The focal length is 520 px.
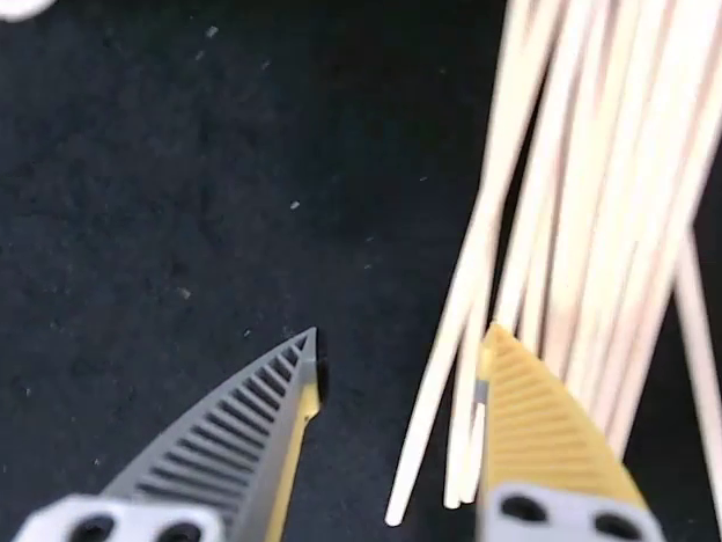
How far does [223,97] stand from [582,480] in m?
0.122

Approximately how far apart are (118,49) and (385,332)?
109mm

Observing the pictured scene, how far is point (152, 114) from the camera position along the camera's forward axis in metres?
0.145

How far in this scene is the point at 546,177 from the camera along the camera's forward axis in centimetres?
14.1

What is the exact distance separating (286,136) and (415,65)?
0.039 meters

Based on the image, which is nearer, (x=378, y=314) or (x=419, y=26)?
(x=419, y=26)

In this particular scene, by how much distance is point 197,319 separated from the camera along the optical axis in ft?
0.531

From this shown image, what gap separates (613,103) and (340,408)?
0.382 ft

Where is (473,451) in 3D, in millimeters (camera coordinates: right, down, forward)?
(35, 56, 167)

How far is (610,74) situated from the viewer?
0.133m

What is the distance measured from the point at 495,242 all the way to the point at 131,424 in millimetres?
131

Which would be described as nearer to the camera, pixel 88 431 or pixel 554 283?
pixel 554 283

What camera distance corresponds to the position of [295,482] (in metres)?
0.177

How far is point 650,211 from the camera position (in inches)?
5.54

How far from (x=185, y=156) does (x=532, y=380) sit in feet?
0.354

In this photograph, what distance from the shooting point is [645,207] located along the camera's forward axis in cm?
14.1

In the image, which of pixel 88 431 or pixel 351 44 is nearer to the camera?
pixel 351 44

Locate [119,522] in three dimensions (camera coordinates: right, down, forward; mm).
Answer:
(-32, 34, 71)

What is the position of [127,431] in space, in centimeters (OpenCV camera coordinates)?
(-7.7, 5.3, 17.5)

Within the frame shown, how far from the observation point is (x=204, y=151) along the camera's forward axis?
14.7 centimetres

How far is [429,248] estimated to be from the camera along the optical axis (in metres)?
0.152
